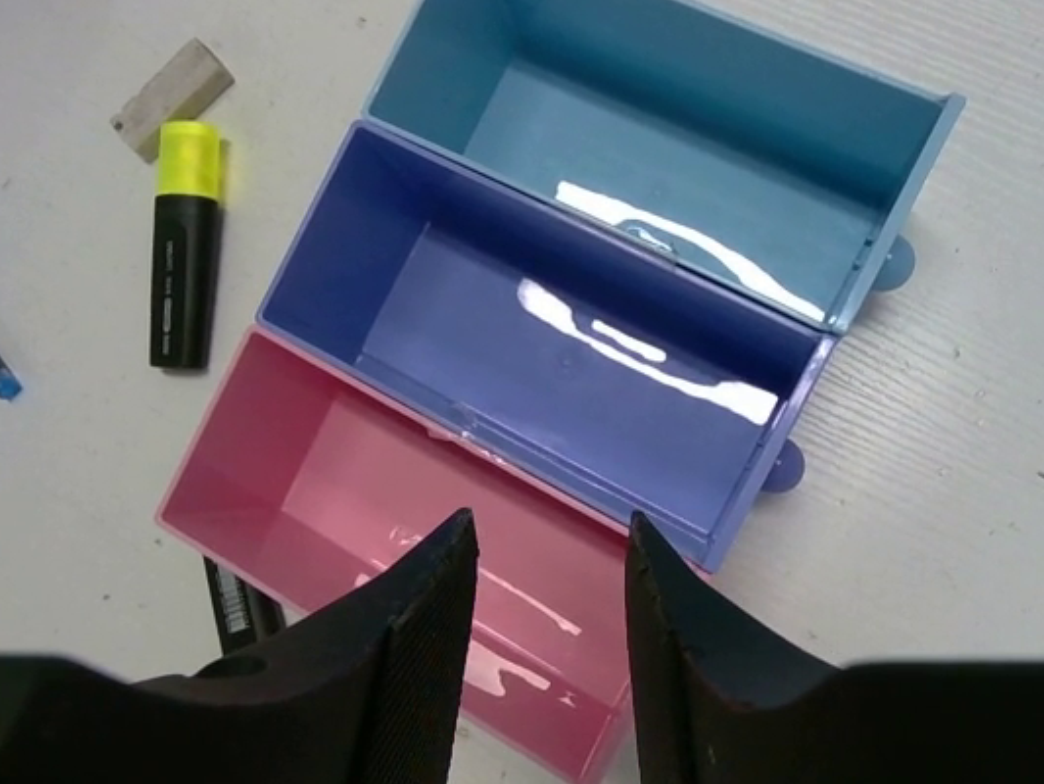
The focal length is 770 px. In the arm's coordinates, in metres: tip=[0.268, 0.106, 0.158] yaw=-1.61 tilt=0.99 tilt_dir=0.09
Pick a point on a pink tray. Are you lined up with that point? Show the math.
Pink tray: at (310, 481)
Going straight down, the gripper lands at: (608, 524)
Gap right in the image ≈ -0.136 m
Gap up in the image ≈ 0.015 m
Image right, in the arm's axes = (cos(yaw), sin(yaw)) = (cos(-1.61), sin(-1.61)) = (-0.039, -0.999)
Image up, in the arm's axes = (-sin(yaw), cos(yaw)) = (0.999, -0.039)
Move = gap right · image right + gap up · image up = -0.136 · (-0.039, -0.999) + 0.015 · (0.999, -0.039) = (0.020, 0.135) m
Target = tip + move = (0.268, 0.106) + (0.020, 0.135) = (0.288, 0.241) m
Length of the move = √(0.020² + 0.135²) = 0.136 m
Lined up (within 0.02 m)? 0.136 ≥ 0.02, so no
